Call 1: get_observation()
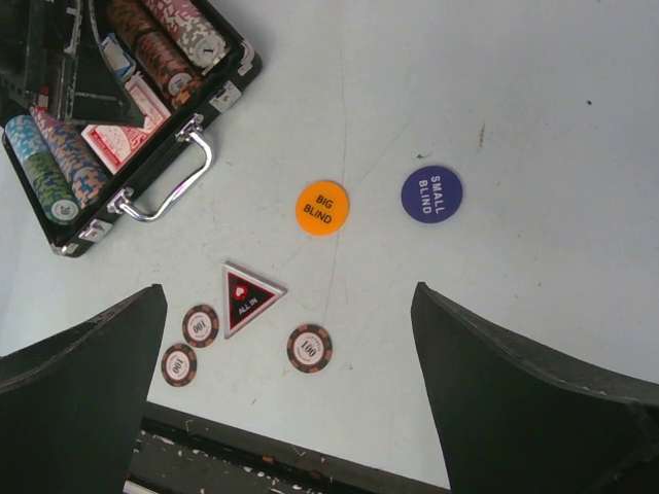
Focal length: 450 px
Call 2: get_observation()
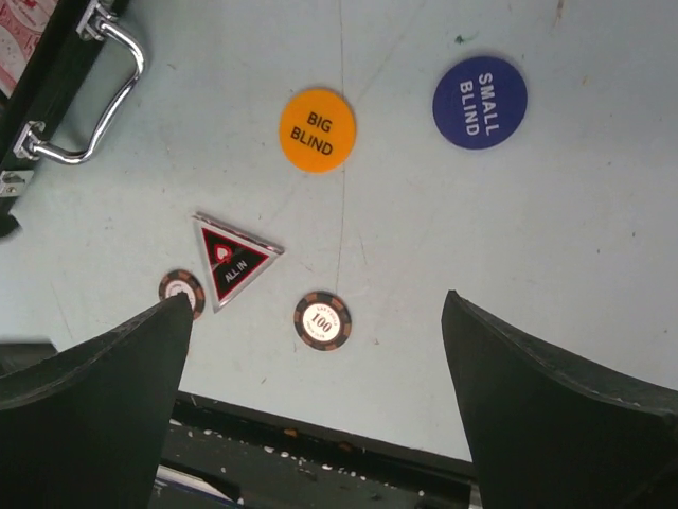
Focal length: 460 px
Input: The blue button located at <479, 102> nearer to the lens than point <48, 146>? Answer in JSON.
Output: {"result": true}
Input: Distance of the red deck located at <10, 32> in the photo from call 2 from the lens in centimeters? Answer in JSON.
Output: {"result_cm": 30.4}
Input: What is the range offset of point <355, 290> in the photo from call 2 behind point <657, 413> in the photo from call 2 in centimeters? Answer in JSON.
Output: {"result_cm": 23.3}
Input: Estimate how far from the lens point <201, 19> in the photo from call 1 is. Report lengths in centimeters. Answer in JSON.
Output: {"result_cm": 42.8}
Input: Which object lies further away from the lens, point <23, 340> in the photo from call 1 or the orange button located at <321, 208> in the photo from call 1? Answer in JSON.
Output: {"result": "point <23, 340> in the photo from call 1"}
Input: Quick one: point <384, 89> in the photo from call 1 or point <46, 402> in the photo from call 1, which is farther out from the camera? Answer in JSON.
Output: {"result": "point <384, 89> in the photo from call 1"}
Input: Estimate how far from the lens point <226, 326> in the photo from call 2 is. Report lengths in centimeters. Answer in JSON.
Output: {"result_cm": 33.1}
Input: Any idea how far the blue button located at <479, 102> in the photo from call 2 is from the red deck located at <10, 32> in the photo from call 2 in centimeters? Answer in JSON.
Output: {"result_cm": 31.7}
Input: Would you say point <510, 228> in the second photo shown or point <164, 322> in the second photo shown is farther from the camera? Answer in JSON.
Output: {"result": "point <510, 228> in the second photo shown"}
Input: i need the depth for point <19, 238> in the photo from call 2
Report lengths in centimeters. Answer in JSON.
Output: {"result_cm": 38.0}
